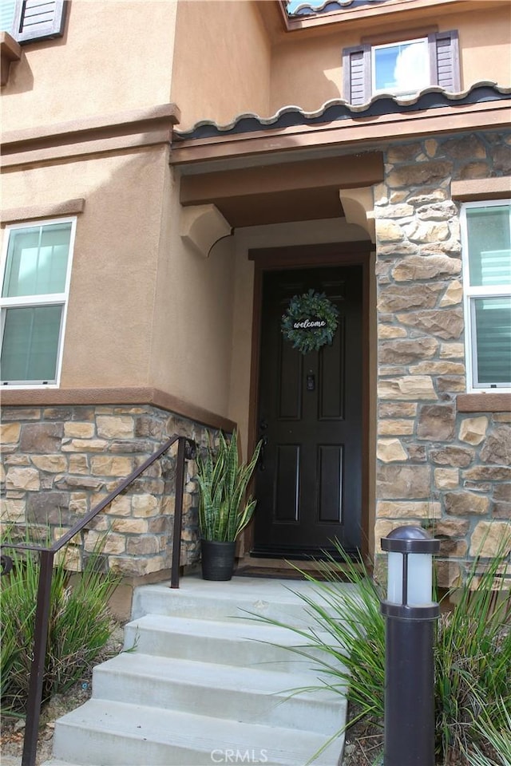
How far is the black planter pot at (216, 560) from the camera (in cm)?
426.6
